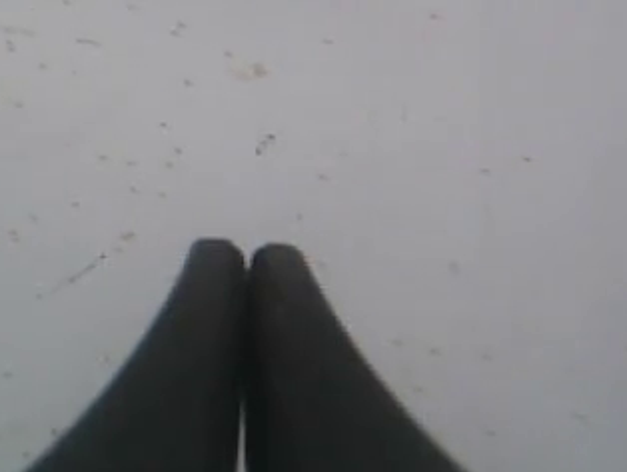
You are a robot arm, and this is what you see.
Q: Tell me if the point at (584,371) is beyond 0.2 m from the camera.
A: Yes
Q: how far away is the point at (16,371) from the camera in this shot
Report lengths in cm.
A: Approx. 28.7 cm
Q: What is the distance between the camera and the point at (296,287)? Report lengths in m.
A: Approx. 0.107 m
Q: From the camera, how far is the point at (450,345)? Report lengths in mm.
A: Approx. 298 mm
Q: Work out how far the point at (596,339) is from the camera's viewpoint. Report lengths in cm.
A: Approx. 30.2 cm
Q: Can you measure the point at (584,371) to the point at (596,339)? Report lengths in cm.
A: Approx. 1.0 cm
